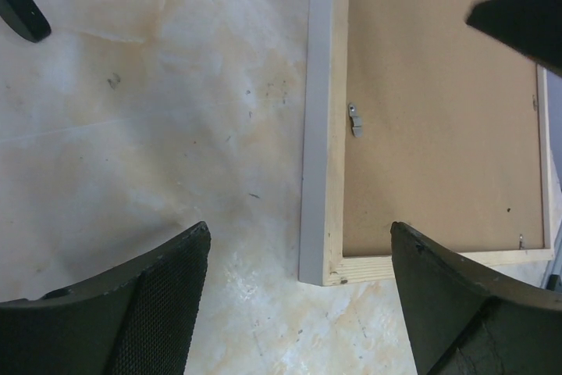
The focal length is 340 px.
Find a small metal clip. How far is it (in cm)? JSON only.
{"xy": [356, 117], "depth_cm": 22.3}
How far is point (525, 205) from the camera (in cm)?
42.7
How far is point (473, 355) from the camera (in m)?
0.080
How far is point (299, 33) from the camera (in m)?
0.211
